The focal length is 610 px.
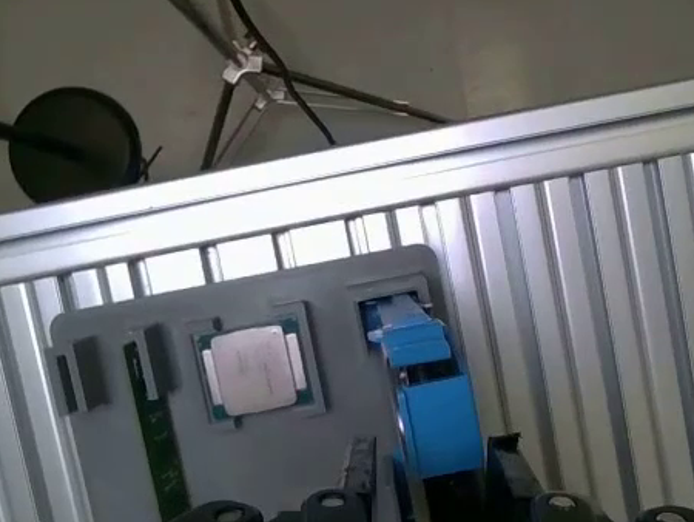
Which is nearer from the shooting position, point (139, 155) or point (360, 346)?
point (360, 346)

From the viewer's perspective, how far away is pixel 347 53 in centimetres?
112.8

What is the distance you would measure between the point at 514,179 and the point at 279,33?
91.6 centimetres

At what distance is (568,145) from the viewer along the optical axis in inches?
12.78

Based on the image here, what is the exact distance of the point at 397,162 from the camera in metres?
0.326

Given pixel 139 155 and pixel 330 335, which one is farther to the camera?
pixel 139 155

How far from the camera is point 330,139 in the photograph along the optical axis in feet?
3.577

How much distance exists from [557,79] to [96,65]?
85.0 centimetres

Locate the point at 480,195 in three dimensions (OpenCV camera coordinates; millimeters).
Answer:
(72, -35, 326)

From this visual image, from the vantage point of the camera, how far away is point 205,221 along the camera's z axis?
33.2cm

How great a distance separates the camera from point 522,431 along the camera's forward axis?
12.77 inches

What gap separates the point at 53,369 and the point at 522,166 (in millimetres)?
261

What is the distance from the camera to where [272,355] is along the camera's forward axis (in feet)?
1.023

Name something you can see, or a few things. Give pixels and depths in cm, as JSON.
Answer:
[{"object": "thin green memory stick", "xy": [162, 457], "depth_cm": 31.3}, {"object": "small square silver chip", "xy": [255, 368], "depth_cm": 31.2}]

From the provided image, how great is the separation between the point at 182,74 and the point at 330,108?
0.284m

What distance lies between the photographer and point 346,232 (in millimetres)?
330

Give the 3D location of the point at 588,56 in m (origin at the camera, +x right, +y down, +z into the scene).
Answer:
(0.447, -0.379, 1.110)
